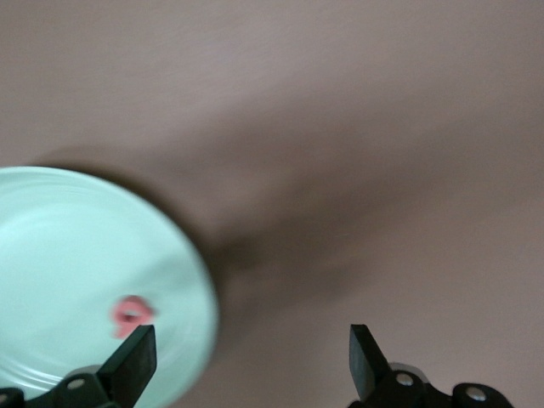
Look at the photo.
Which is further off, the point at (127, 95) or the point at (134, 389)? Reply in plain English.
Of the point at (127, 95) and the point at (134, 389), the more distant from the viewpoint is the point at (127, 95).
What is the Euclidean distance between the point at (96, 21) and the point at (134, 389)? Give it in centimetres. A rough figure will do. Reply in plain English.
The distance separating the point at (96, 21) and the point at (134, 389) is roughly 19 cm.
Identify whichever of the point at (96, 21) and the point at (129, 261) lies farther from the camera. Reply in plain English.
Between the point at (96, 21) and the point at (129, 261), the one lying at greater depth is the point at (129, 261).
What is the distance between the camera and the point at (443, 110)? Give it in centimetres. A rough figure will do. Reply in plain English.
The camera is separated from the point at (443, 110) by 21 cm.
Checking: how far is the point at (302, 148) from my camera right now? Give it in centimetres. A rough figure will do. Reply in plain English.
The z-distance from the camera to the point at (302, 148) is 22 cm.
